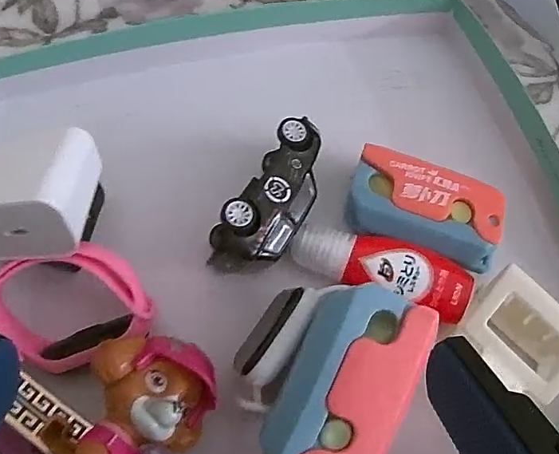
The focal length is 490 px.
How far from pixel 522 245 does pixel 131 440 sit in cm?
18.7

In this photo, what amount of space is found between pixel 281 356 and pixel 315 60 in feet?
0.56

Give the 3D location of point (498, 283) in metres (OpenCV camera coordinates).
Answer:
(0.085, 0.023, 0.177)

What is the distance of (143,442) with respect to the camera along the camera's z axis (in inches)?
5.66

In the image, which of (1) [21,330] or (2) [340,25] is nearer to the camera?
(1) [21,330]

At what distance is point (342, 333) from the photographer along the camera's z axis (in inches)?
5.88

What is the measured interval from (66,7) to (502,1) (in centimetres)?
30.4

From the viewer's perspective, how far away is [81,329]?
17.9cm

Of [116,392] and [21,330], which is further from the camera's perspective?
[21,330]

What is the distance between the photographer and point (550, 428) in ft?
0.24

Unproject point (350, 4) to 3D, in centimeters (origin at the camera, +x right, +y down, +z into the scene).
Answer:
(4.1, -12.0, 24.8)

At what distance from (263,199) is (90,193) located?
0.06 metres

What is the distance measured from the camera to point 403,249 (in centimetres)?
19.0

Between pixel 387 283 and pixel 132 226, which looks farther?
pixel 132 226

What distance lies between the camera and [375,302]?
15.5 cm

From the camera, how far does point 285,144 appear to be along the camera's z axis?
0.20 m

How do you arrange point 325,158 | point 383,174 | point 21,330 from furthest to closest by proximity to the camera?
point 325,158
point 383,174
point 21,330

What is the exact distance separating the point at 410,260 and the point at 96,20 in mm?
235

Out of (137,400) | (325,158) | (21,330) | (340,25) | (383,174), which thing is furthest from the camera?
(340,25)

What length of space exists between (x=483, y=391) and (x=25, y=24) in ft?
1.05

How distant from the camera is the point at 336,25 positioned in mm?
258

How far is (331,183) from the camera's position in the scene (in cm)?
22.6

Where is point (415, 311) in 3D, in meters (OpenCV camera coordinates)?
(0.045, 0.028, 0.156)
